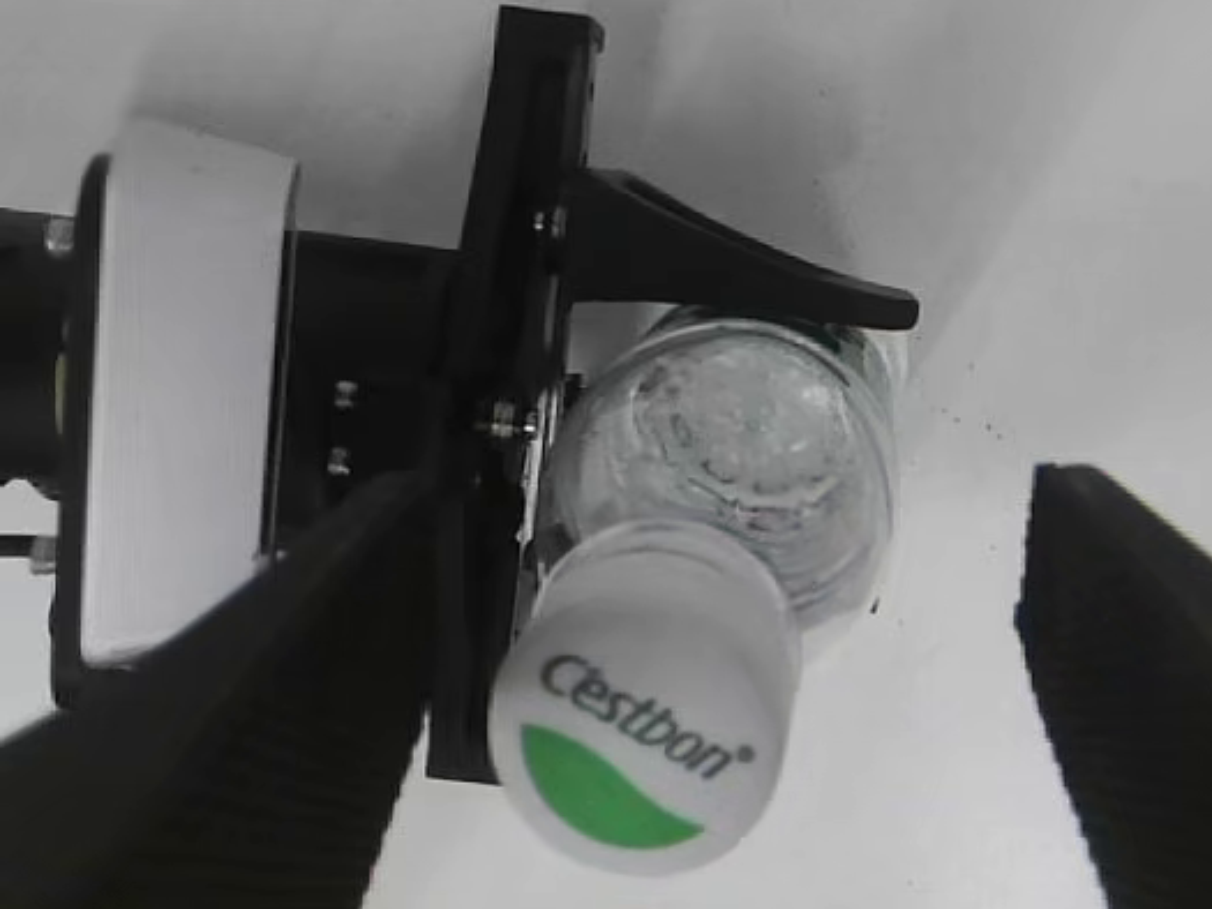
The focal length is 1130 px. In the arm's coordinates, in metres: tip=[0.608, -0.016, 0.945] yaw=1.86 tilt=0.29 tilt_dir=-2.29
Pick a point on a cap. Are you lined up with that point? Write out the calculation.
Cap: pixel (645, 725)
Spot straight below the gripper: (790, 399)
Error right in the picture ≈ -0.008 m
Error up in the picture ≈ -0.016 m
Picture right, in the arm's axes = (cos(yaw), sin(yaw)) = (cos(1.86), sin(1.86)) = (-0.285, 0.958)
Picture up, in the arm's axes = (-sin(yaw), cos(yaw)) = (-0.958, -0.285)
Move = error right × picture right + error up × picture up = -0.008 × (-0.285, 0.958) + (-0.016) × (-0.958, -0.285) = (0.018, -0.003) m
Target = tip + move = (0.608, -0.016) + (0.018, -0.003) = (0.626, -0.019) m
Length of the move = √(0.018² + (-0.003)²) = 0.018 m
Lined up (within 0.02 m)? 0.018 < 0.02, so yes
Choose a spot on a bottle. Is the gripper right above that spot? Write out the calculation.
Bottle: pixel (742, 453)
Spot straight below the gripper: (790, 399)
Error right in the picture ≈ -0.008 m
Error up in the picture ≈ -0.008 m
Picture right, in the arm's axes = (cos(yaw), sin(yaw)) = (cos(1.86), sin(1.86)) = (-0.285, 0.958)
Picture up, in the arm's axes = (-sin(yaw), cos(yaw)) = (-0.958, -0.285)
Move = error right × picture right + error up × picture up = -0.008 × (-0.285, 0.958) + (-0.008) × (-0.958, -0.285) = (0.010, -0.005) m
Target = tip + move = (0.608, -0.016) + (0.010, -0.005) = (0.618, -0.021) m
Length of the move = √(0.010² + (-0.005)²) = 0.011 m
Lined up (within 0.02 m)? 0.011 < 0.02, so yes
